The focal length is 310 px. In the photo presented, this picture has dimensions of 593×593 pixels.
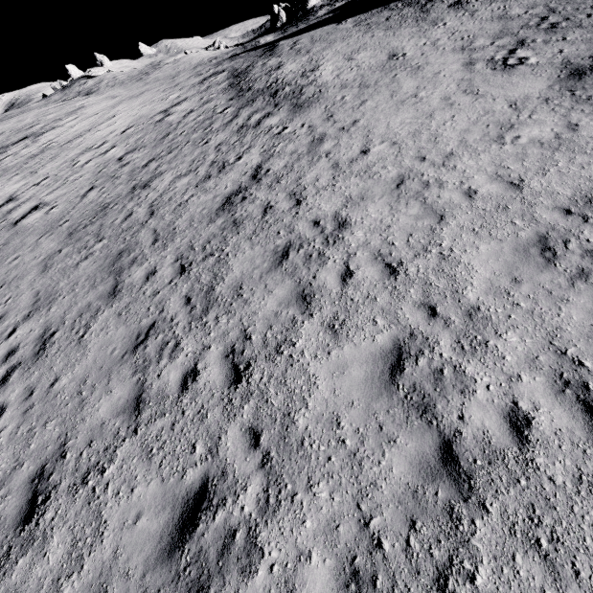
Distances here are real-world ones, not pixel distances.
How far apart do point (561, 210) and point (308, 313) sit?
245 inches

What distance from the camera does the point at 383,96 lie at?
43.5 feet

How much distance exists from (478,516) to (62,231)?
15360mm

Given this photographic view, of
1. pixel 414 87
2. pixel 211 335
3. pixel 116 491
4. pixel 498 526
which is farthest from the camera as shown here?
pixel 414 87

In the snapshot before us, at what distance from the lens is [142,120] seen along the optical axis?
784 inches

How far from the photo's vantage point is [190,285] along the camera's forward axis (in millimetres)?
8359

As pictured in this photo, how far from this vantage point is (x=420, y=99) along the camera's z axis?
1224 centimetres

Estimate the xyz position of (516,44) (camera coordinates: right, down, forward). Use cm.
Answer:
(971, -1110, 1342)

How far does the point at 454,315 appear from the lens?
594 cm

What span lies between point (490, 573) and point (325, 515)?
2.01 metres

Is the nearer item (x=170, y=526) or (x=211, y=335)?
(x=170, y=526)

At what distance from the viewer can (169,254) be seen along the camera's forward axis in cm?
955

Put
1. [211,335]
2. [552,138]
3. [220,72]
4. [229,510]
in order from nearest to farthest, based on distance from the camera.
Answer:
[229,510] → [211,335] → [552,138] → [220,72]

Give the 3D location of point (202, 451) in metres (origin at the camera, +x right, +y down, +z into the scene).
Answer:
(-1.64, 2.71, 5.38)

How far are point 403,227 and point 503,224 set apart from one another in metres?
2.18

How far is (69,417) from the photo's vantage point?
255 inches

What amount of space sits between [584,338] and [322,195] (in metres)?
7.14

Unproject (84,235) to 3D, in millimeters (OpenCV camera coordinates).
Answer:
(-8074, -2345, 11633)

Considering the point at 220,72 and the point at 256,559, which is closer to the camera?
the point at 256,559

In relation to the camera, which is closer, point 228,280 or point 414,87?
point 228,280

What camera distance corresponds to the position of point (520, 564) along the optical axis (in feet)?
11.9

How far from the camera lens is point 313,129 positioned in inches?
504

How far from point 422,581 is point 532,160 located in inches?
384
